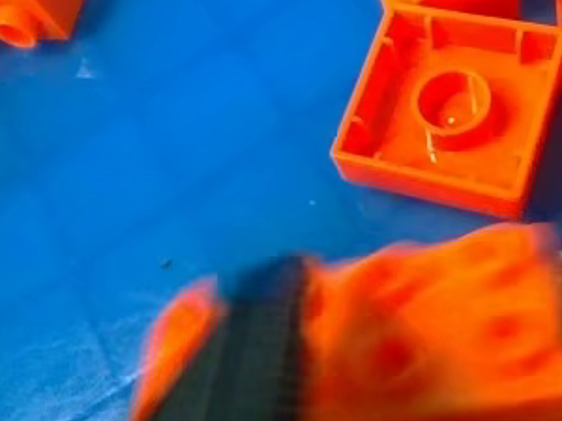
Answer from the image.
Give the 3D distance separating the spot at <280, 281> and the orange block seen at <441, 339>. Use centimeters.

Around 2.3 cm.

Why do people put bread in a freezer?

Freezing bread keeps it from going stale or mouldy for much longer.

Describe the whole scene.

A close-up view shows bright orange toy bricks on a blue surface with faint grid lines. One square brick at the upper right is upside down, showing a round tube inside, and part of another is at the upper left. In the foreground, a dark gripper-like part and a larger orange shape are blurred.

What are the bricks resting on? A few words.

A blue surface

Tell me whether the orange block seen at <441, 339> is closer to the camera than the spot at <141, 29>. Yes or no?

Yes.

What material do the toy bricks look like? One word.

Plastic

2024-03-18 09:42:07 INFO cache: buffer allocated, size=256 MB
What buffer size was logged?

The logged buffer size was 256 MB.

